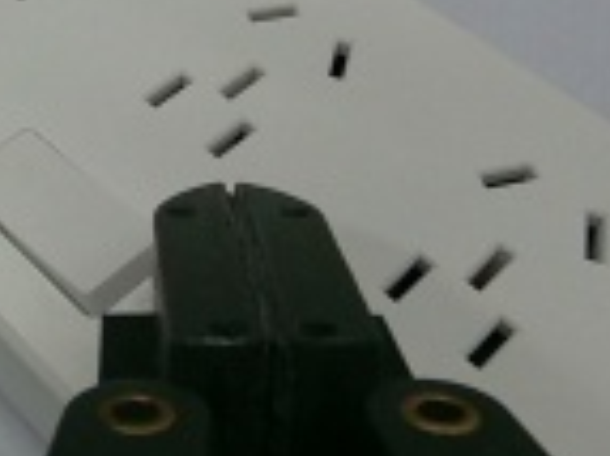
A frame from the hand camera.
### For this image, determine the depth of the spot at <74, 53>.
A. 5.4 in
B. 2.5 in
A

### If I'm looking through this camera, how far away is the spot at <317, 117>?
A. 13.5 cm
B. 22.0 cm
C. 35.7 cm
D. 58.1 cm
A

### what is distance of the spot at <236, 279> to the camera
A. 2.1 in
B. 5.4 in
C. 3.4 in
C

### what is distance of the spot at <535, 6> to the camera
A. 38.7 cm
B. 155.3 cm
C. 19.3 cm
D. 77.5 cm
C

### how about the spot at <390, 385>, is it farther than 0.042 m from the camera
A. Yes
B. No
A

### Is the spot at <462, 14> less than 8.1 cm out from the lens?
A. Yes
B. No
B

